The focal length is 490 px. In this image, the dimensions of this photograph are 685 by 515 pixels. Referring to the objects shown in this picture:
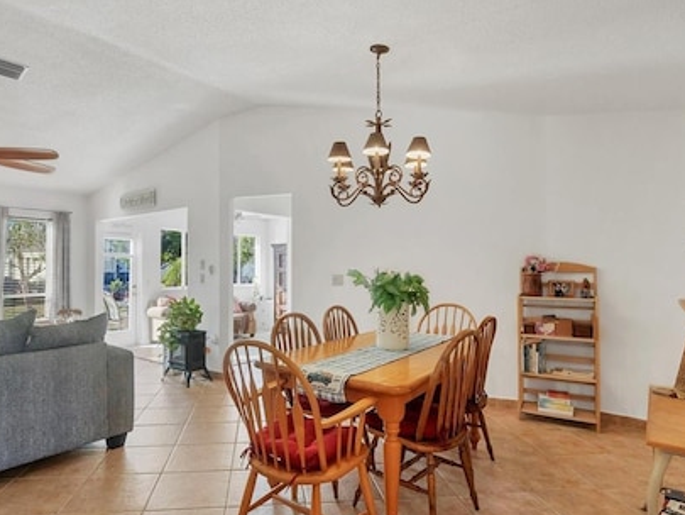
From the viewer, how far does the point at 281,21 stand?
286 centimetres

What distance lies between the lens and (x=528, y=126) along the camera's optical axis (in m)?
4.32

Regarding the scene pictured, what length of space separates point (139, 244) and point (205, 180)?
3.08 metres

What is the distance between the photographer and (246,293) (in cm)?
925

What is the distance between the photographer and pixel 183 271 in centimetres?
861

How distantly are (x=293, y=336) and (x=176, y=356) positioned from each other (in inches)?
93.8

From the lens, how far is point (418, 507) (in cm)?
262

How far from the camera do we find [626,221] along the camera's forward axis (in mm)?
4016

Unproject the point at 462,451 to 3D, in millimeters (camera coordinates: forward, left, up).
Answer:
(2553, -604, -991)

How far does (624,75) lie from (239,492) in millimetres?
3453

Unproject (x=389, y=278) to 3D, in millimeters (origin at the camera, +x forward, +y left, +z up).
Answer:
(2964, -274, -127)

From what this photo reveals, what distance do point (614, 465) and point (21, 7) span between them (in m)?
4.80

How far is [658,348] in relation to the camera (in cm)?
393

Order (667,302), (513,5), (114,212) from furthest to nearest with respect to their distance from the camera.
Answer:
(114,212)
(667,302)
(513,5)

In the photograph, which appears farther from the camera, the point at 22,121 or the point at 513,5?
the point at 22,121

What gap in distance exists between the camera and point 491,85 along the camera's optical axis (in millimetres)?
3616

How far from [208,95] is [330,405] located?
3.40m

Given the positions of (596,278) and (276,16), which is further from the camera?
(596,278)

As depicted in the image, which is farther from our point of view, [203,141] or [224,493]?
[203,141]

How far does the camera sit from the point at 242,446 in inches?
135

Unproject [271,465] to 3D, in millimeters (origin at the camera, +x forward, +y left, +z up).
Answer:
(2057, 308, -883)

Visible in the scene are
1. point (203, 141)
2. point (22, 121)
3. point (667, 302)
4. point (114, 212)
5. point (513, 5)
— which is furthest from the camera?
point (114, 212)

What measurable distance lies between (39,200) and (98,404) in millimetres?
5153
